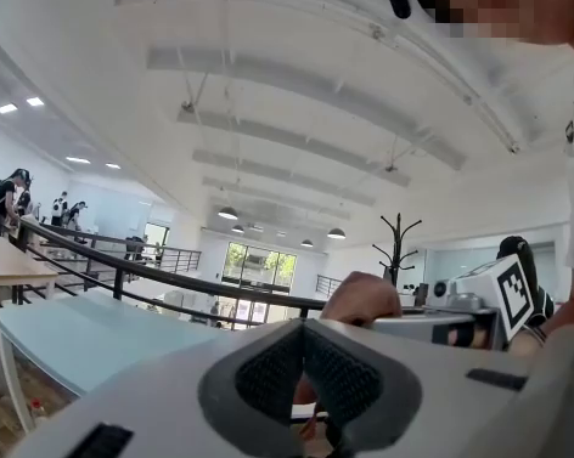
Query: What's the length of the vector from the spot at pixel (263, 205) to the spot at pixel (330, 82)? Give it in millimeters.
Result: 5186 millimeters
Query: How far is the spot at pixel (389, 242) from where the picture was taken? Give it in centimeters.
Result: 457.3 centimeters
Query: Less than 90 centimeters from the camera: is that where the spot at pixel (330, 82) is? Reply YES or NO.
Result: NO
